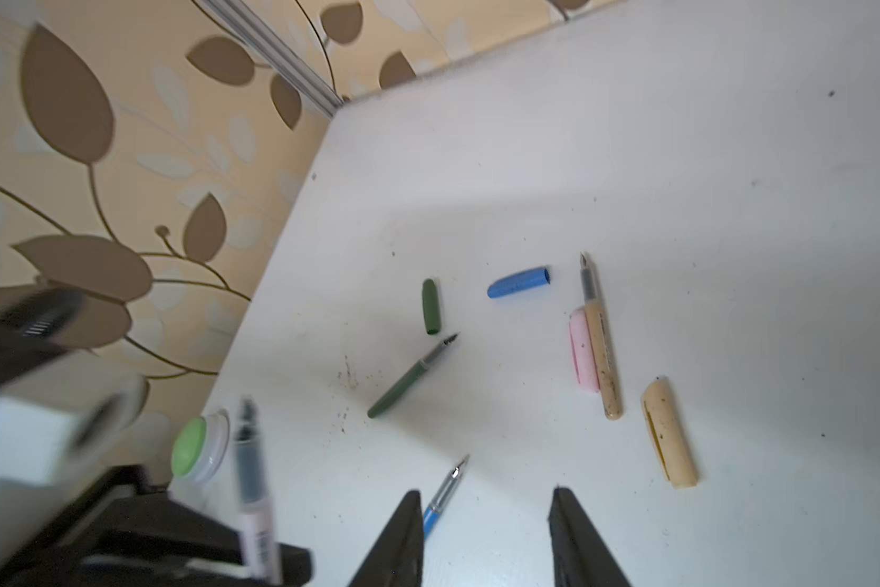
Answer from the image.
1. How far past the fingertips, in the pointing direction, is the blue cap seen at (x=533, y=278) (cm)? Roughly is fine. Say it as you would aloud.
Twenty-two centimetres.
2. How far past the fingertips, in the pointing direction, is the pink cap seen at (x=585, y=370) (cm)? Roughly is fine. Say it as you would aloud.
Fifteen centimetres.
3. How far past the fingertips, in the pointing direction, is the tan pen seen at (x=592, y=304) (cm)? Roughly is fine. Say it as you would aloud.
Eighteen centimetres.
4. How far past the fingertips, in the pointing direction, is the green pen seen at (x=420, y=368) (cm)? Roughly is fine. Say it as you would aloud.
Twenty-two centimetres.
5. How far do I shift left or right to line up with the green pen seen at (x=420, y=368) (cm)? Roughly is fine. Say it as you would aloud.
Six centimetres to the left.
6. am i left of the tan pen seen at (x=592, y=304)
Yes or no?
Yes.
